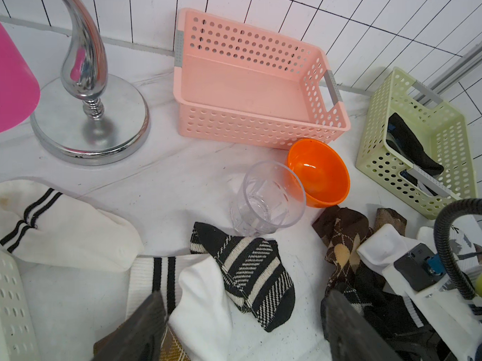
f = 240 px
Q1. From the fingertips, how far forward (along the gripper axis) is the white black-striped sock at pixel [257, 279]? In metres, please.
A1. 0.14 m.

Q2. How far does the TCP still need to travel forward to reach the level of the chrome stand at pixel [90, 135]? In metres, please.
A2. 0.23 m.

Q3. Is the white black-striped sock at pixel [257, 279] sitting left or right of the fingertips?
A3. Right.

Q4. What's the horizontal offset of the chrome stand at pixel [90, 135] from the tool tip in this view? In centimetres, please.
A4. 19 cm left.

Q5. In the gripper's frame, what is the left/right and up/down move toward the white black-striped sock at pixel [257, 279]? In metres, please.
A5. 0.03 m right, 0.16 m down.

